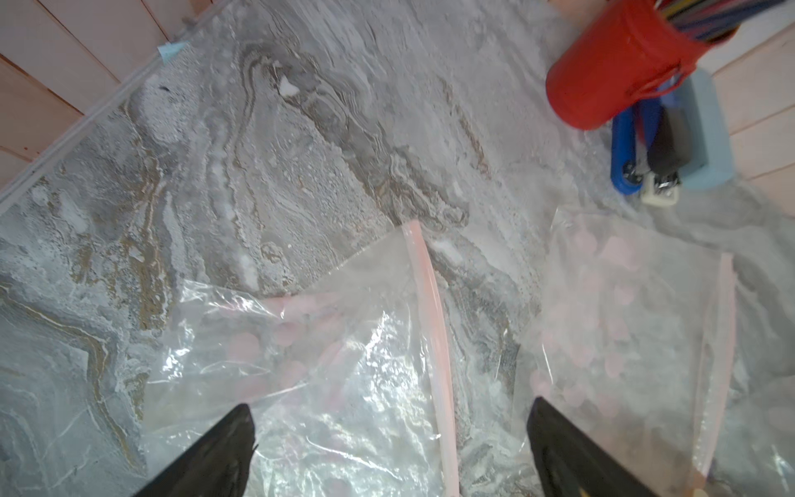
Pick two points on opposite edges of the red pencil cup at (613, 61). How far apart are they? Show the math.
Actual size ≈ 8.8 cm
Opposite edges: (582, 33), (653, 96)
Apparent size = √((653 − 582)² + (96 − 33)²) = 95 px
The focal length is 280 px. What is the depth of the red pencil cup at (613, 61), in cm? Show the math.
Depth = focal length × actual size / apparent size = 280 × 8.8 / 95 = 25.9 cm
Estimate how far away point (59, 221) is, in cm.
23.7
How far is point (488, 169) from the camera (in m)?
0.301
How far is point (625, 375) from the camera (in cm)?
29.3
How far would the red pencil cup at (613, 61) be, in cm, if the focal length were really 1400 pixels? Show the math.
Depth = focal length × actual size / apparent size = 1400 × 8.8 / 95 = 129.7 cm
